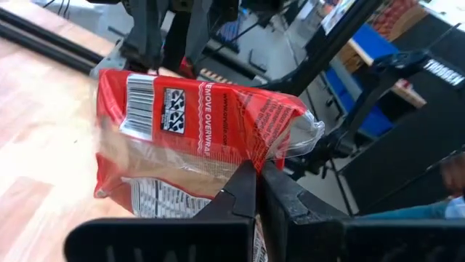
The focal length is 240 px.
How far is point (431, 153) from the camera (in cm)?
184.2
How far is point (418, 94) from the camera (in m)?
2.448
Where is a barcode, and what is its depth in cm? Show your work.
Position in the image: (136, 127)
Endpoints: (135, 137), (141, 75)
Size in pixels = sqrt((141 - 135)**2 + (137 - 75)**2) = 62 px
Real size ~ 3.5 cm
Depth = focal length * real size / size in pixels = 240 * 3.5 / 62 = 13.5 cm
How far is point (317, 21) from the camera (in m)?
5.319
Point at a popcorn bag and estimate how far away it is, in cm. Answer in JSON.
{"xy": [184, 126], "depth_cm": 12.2}
